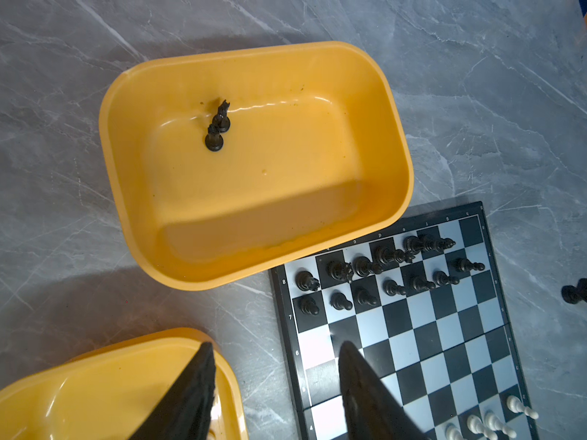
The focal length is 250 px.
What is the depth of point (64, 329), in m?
0.207
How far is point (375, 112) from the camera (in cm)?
24.9
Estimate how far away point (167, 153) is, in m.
0.238
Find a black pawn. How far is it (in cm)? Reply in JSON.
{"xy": [339, 301], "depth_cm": 24.1}
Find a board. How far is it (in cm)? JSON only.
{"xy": [434, 340], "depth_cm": 27.3}
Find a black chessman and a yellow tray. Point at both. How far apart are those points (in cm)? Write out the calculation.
Black chessman: pixel (366, 268), depth ≈ 24.7 cm
Yellow tray: pixel (307, 180), depth ≈ 27.0 cm
Gap across the image ≈ 10.2 cm
Depth gap = 27.0 − 24.7 = 2.3 cm
Straight-line distance = √(gap across the image² + depth gap²) = √(10.2² + 2.3²) = 10.5 cm
